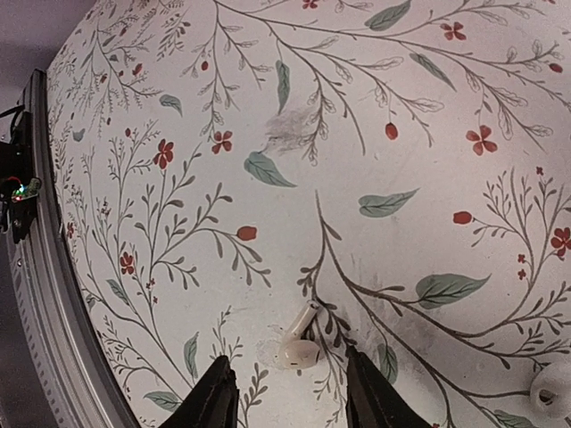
How far are you from the earbud @ (298,354)? Measure from the fingertips. Give it in mm. 29
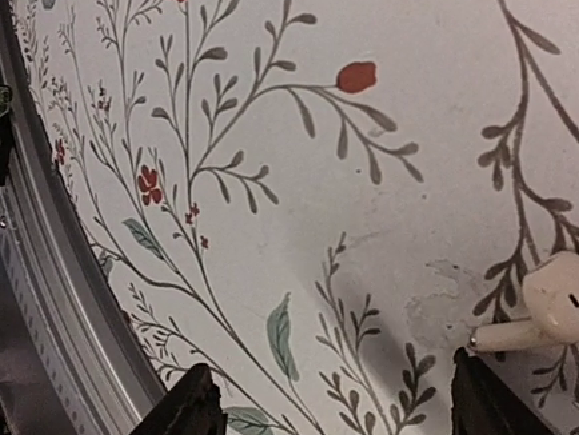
How far are you from the white ear-hook earbud? Measure from the fingertips. Give it in mm. 53
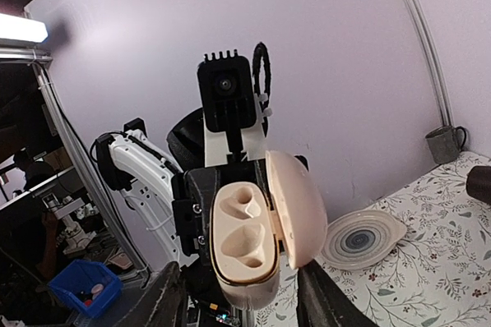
How far are you from the charging case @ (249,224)? Measure from the fingertips. Give it in mm. 20
